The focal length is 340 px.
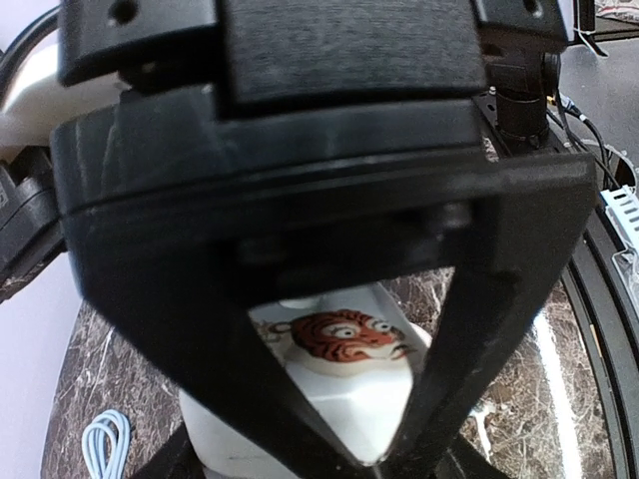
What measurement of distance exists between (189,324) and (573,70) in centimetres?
60.9

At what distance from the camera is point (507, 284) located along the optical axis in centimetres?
4.2

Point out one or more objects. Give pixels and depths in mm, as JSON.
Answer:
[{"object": "white block", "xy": [344, 400], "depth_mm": 58}]

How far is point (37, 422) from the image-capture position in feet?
1.276

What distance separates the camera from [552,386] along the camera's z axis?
0.201 m

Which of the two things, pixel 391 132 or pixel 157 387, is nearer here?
pixel 391 132

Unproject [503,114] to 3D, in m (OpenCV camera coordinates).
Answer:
(0.220, -0.144, 0.331)

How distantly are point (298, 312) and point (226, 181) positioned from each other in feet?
0.198

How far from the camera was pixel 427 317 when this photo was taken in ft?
0.929

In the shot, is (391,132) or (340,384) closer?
(391,132)

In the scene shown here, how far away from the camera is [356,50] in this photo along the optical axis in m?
0.030

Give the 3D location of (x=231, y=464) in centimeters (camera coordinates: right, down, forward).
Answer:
(-1.7, 4.7, 6.0)

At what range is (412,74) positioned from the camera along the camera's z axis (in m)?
0.031

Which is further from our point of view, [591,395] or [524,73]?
[524,73]

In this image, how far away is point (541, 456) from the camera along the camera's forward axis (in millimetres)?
175

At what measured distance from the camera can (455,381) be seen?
48mm

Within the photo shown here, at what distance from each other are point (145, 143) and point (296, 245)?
19mm

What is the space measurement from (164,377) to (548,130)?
544 mm
